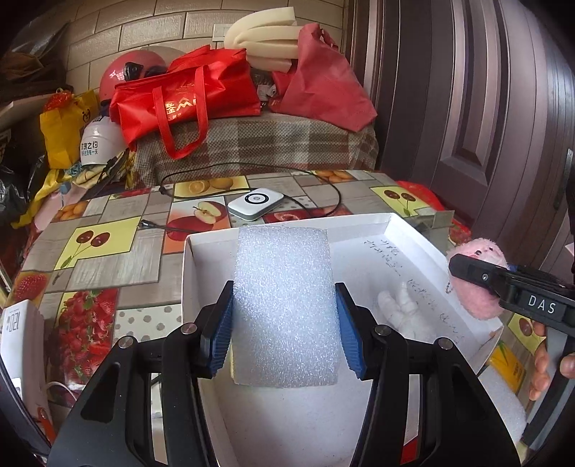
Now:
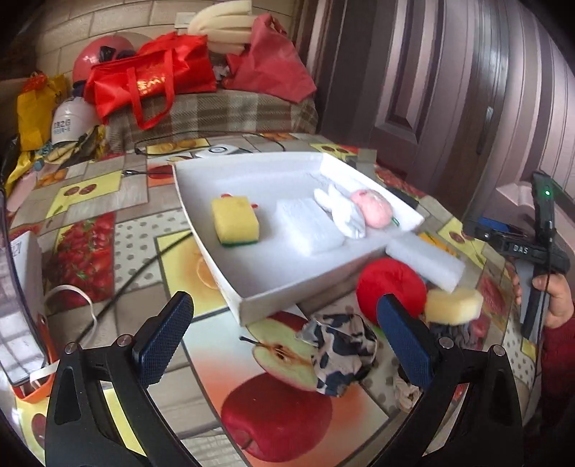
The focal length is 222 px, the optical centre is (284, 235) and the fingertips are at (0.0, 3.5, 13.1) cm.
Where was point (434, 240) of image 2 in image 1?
[506, 356]
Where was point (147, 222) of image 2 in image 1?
[152, 316]
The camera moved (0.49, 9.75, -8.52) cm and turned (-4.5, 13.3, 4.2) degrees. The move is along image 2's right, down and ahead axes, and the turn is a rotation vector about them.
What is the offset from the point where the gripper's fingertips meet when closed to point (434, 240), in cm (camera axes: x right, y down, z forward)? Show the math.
Same point in image 1: (506, 356)
Lens distortion: too large to triangulate
Depth by eye ≈ 26.7 cm
Right of the camera ≈ 21.6 cm
Down from the camera ≈ 0.7 cm
From the fingertips = (right, down, depth) - fingertips = (21.6, 0.7, 26.7) - (0.0, 3.5, 13.1) = (21.6, -2.8, 13.6) cm
Would the fingertips close on that exact spot? no
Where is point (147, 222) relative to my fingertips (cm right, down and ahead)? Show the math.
Same point in image 1: (152, 316)
Lens distortion: too large to triangulate
Depth by eye ≈ 24.2 cm
Right of the camera ≈ -17.3 cm
Down from the camera ≈ -1.7 cm
From the fingertips = (right, down, depth) - fingertips = (-17.3, -1.7, 24.2) - (0.0, 3.5, 13.1) = (-17.3, -5.2, 11.1) cm
Would the fingertips close on that exact spot? no
